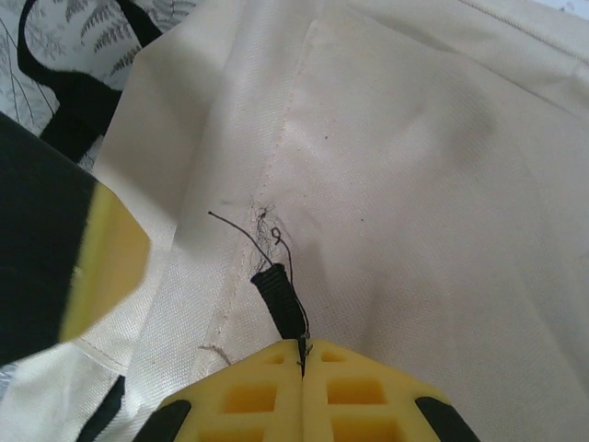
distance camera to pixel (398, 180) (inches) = 7
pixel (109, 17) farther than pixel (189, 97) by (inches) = 2
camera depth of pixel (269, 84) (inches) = 7
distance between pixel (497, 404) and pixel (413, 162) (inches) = 4
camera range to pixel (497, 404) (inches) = 6
